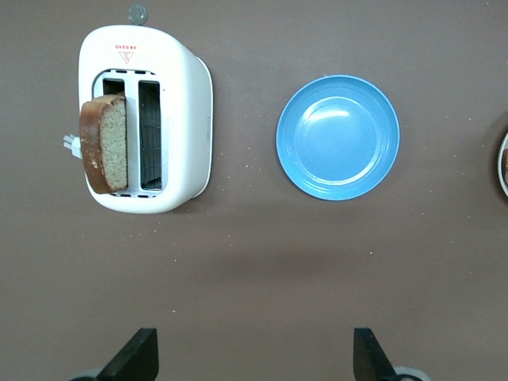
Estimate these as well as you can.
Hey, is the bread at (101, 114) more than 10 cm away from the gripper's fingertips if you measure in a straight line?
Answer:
yes
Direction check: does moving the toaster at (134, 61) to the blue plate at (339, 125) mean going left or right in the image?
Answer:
right
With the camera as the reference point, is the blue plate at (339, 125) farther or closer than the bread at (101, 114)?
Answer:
farther
